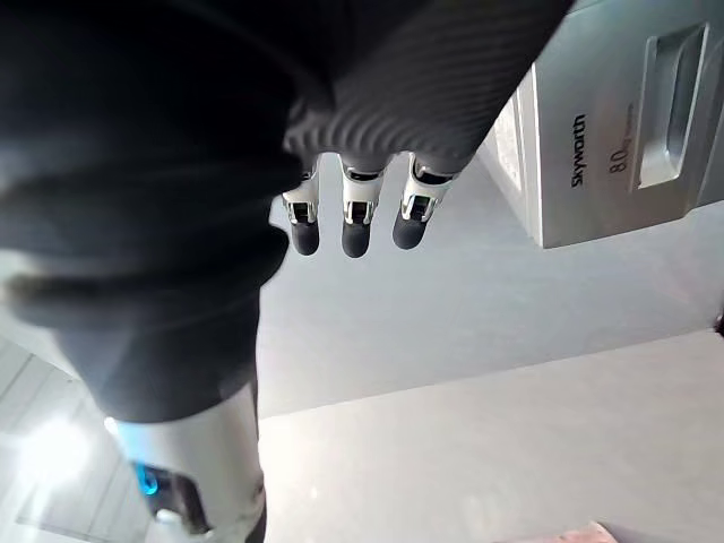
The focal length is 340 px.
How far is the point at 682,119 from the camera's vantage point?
264mm

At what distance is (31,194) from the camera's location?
0.139 ft

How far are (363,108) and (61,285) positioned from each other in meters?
0.06

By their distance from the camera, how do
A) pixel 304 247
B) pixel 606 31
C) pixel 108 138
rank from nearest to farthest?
pixel 108 138 < pixel 304 247 < pixel 606 31

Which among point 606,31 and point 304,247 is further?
point 606,31

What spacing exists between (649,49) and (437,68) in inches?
11.19

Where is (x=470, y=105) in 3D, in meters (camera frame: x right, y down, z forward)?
(0.025, -0.039, 0.073)

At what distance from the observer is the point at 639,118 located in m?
0.26

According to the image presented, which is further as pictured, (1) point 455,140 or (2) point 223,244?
(1) point 455,140

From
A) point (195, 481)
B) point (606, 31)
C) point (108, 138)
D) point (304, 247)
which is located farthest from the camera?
point (606, 31)

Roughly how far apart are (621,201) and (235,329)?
1.248ft

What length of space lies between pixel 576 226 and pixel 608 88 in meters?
0.13

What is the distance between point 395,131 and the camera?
0.08 meters

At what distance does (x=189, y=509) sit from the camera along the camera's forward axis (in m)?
0.07

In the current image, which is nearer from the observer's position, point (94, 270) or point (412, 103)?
point (94, 270)

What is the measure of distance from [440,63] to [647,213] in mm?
374

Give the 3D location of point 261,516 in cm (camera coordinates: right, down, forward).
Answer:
(-2.3, 5.8, 8.5)

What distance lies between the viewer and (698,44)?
0.23 m

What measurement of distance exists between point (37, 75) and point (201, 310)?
35 millimetres

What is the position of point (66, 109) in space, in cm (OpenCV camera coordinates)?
(-3.3, -2.0, 3.8)

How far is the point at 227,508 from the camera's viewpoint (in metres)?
0.07

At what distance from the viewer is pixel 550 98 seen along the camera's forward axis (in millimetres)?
259

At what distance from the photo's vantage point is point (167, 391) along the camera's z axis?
0.200 feet
